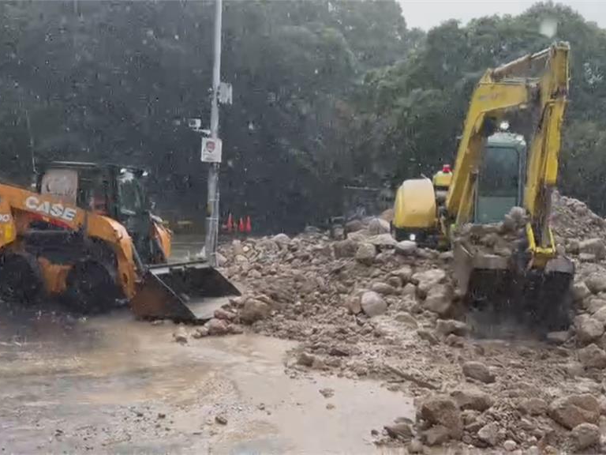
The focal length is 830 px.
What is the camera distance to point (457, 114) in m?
25.0

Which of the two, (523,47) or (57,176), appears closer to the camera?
(57,176)

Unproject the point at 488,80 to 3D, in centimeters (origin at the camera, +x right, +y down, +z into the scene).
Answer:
(249, -197, 1103)

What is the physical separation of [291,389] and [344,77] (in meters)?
23.2

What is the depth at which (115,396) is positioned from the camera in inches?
283

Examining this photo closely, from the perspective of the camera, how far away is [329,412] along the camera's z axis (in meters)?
6.67

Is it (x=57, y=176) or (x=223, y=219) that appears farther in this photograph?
(x=223, y=219)

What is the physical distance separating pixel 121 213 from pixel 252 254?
4.15 metres

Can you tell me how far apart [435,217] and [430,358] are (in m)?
4.45

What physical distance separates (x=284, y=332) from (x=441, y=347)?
199 centimetres

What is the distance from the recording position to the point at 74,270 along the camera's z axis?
11.7 m

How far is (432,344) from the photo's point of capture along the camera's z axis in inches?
351

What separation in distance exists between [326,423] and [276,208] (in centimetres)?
2387

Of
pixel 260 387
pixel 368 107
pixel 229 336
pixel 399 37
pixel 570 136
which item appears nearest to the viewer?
pixel 260 387

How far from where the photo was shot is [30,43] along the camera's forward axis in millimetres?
24932

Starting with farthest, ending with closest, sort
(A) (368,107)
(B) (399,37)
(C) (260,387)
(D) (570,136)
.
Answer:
(B) (399,37)
(A) (368,107)
(D) (570,136)
(C) (260,387)

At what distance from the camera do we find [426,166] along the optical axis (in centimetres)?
2602

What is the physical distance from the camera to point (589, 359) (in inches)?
328

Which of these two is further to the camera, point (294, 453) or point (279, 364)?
point (279, 364)

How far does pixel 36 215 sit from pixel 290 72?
56.5 feet

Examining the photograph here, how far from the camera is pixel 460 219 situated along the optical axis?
11303mm

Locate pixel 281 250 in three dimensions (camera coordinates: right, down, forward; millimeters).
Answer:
(-392, 408, 15144)

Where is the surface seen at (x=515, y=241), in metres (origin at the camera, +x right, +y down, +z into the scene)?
(2.42, 0.16, 9.38)
